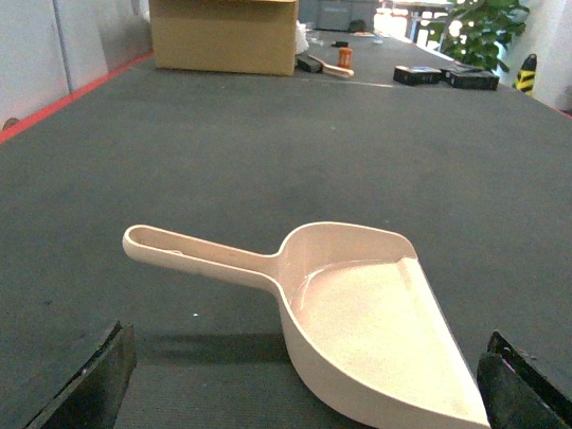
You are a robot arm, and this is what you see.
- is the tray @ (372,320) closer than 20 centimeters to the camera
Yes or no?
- no
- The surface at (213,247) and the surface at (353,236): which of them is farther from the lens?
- the surface at (353,236)
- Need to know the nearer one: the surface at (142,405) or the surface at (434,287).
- The closer one is the surface at (142,405).
